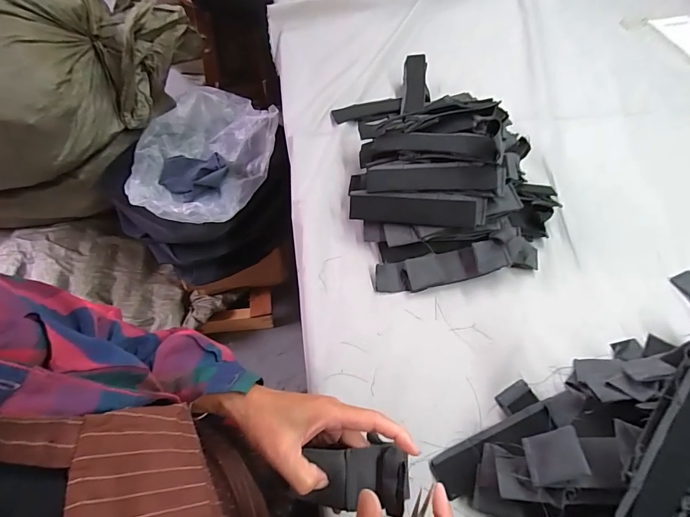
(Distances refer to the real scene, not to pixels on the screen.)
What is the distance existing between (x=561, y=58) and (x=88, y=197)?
52.34 inches

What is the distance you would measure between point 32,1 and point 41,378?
3.733 ft

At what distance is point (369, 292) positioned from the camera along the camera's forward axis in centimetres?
56.1

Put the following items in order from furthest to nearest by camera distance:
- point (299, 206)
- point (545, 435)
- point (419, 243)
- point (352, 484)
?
point (299, 206) > point (419, 243) > point (545, 435) > point (352, 484)

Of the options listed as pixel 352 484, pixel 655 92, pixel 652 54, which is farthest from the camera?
pixel 652 54

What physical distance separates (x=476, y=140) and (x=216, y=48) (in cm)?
147.2

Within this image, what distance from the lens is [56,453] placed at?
20.0 centimetres

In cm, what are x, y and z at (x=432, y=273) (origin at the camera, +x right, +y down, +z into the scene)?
(12.9, 2.2, 56.3)

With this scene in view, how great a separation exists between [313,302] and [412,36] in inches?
30.69

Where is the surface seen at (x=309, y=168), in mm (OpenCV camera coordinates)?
(-65, -166, 708)

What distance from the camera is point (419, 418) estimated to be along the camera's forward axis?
1.542ft

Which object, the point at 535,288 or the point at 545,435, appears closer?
the point at 545,435

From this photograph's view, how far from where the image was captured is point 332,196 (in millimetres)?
664

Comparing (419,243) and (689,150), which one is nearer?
(419,243)

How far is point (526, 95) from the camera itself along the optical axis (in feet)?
2.731

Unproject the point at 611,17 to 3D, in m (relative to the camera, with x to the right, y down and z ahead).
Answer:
(0.727, -0.658, 1.050)

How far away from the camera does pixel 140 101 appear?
43.30 inches

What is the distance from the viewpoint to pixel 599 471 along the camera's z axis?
357 millimetres

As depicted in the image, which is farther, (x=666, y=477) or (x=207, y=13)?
(x=207, y=13)

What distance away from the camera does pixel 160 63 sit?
3.597 ft

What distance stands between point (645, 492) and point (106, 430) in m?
0.412

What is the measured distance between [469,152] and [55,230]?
1497mm

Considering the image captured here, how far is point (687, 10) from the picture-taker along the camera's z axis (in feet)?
3.552
